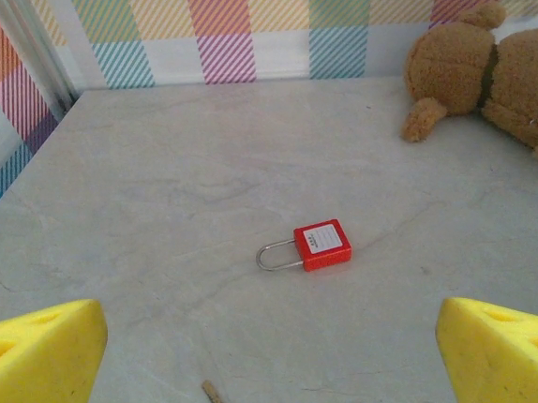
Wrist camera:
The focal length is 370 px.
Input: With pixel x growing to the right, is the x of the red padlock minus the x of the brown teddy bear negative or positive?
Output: negative
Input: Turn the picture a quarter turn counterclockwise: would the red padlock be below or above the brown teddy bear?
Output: below
